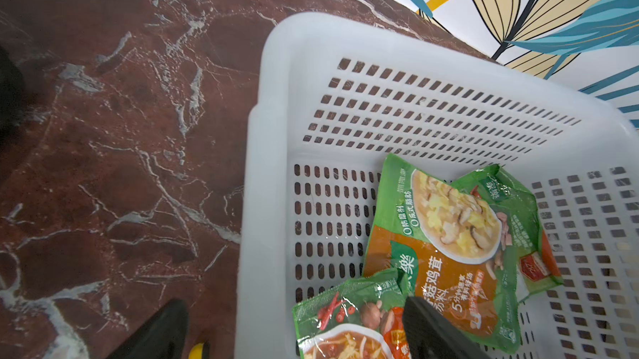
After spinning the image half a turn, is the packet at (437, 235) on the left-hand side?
yes
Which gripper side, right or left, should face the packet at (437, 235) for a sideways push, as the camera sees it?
right
